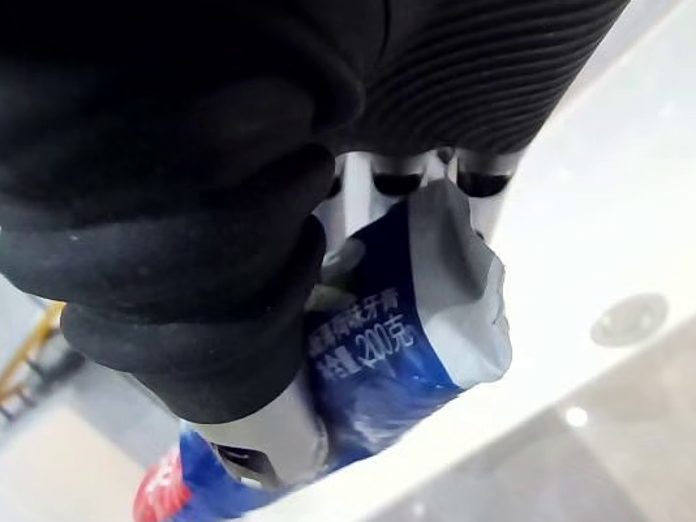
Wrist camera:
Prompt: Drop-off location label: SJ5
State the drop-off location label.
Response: SJ5

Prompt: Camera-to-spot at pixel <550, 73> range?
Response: about 77 millimeters

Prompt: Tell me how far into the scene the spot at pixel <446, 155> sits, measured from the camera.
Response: about 109 millimeters

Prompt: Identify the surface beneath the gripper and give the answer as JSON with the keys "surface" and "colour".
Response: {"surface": "smooth, glossy surface with a straight edge", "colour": "white"}

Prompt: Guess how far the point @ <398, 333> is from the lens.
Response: about 78 millimeters

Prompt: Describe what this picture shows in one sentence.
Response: A black robotic hand or gripper holds a blue and white toothpaste tube with Chinese writing on it, above a white surface.

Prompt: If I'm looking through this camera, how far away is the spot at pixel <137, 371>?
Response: about 62 millimeters

